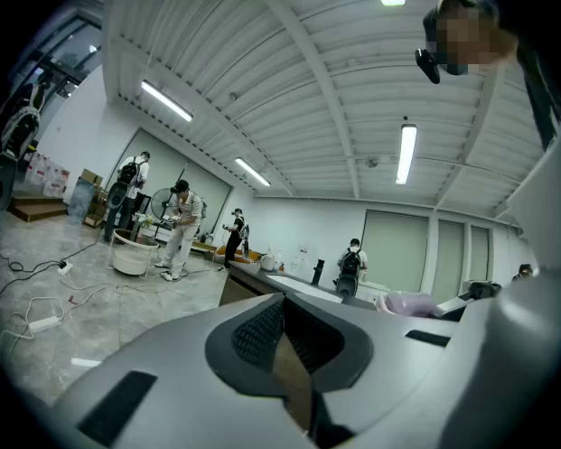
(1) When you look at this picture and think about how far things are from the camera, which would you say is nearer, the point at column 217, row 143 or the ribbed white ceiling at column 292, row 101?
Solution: The ribbed white ceiling at column 292, row 101.
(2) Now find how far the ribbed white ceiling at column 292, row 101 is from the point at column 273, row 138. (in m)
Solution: About 0.93 m.
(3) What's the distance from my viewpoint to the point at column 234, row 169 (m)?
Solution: About 4.12 m.
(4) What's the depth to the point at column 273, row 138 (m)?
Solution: About 2.44 m.
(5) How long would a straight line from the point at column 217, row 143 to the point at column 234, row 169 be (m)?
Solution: About 1.18 m.
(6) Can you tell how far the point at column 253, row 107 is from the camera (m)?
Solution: About 1.80 m.
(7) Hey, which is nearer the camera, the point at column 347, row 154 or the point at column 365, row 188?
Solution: The point at column 347, row 154.
